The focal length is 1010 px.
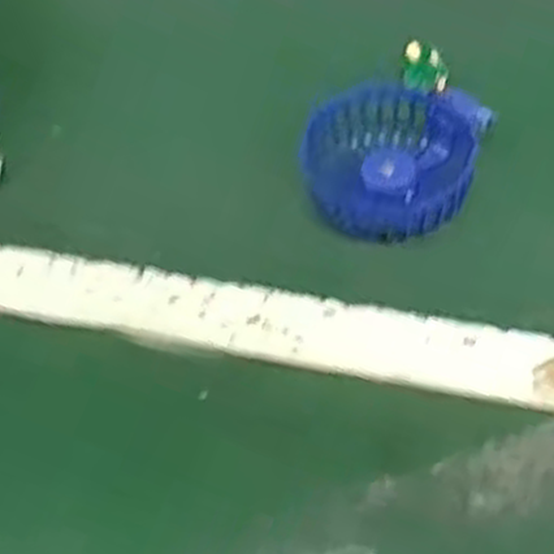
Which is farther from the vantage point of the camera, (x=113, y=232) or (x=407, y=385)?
(x=113, y=232)

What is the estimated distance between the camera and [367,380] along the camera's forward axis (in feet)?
1.480

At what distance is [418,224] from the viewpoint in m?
0.496

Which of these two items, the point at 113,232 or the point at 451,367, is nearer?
the point at 451,367

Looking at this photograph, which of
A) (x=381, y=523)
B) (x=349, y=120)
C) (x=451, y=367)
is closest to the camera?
(x=381, y=523)

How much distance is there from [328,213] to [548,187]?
19.2 centimetres

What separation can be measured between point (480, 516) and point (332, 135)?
0.218 m

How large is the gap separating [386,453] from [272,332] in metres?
0.082

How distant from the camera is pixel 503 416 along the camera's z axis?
0.429 meters

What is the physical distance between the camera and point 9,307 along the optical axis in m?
0.505

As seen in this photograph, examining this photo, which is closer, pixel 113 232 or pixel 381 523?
pixel 381 523

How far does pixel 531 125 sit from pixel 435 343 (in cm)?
24.4

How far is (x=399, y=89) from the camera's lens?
540 millimetres

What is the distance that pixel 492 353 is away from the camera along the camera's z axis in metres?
0.449

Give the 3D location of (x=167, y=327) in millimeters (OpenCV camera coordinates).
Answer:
(-52, 24, 481)

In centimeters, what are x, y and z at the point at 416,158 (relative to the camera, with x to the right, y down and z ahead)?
(7.3, -6.2, 51.9)

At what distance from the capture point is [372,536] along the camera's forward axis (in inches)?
15.91

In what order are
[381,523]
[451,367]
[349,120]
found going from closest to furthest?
[381,523] < [451,367] < [349,120]

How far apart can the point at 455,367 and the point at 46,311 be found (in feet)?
0.660

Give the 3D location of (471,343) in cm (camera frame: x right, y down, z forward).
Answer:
(8.9, 3.0, 45.3)

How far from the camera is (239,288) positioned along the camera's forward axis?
48.7 centimetres

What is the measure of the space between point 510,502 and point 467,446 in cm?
3.1

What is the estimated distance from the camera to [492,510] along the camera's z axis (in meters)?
0.403
